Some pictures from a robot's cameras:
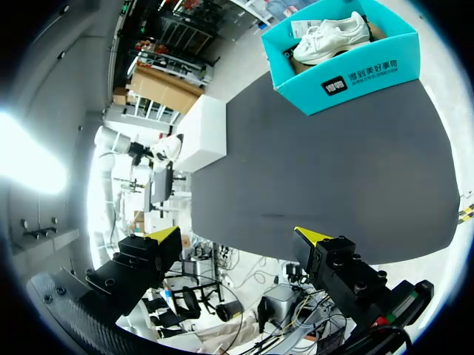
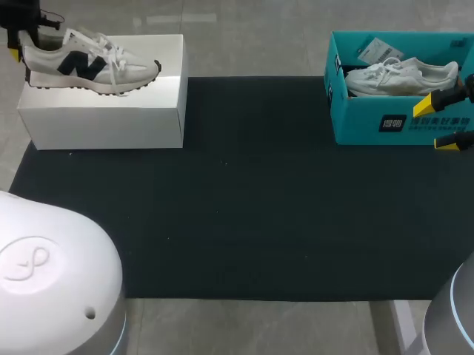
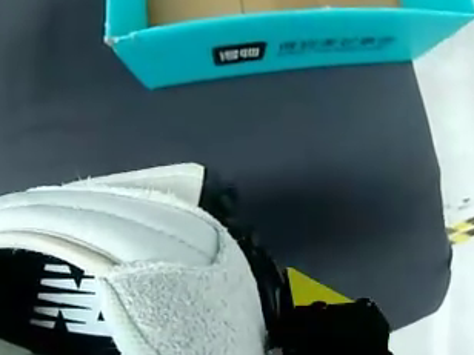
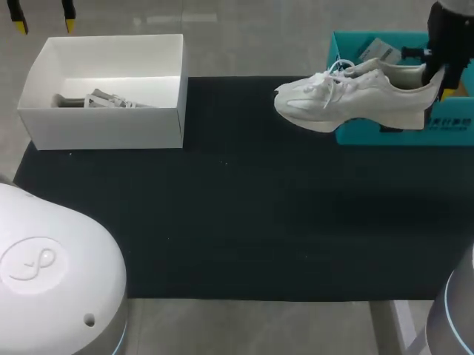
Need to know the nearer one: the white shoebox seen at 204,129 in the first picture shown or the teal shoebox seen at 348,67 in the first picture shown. the teal shoebox
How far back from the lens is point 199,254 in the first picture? around 209.4 cm
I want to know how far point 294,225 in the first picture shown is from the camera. around 40.3 cm
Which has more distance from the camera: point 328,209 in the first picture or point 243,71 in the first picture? point 243,71 in the first picture
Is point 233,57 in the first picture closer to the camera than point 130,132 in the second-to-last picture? no
